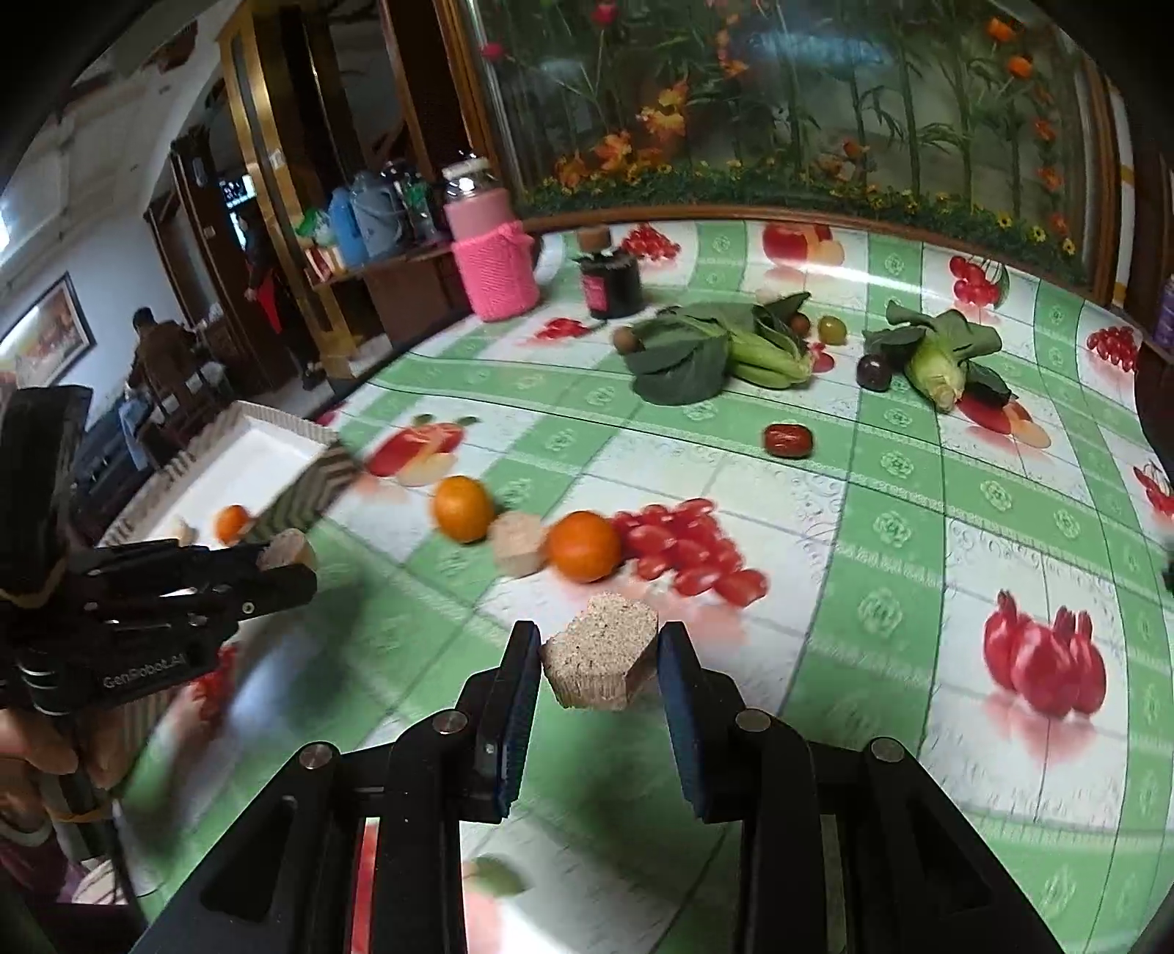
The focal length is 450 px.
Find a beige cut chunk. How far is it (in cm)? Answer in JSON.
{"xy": [600, 663], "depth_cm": 10.7}
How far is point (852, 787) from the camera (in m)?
0.06
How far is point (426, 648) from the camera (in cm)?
18.8
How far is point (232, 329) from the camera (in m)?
2.54
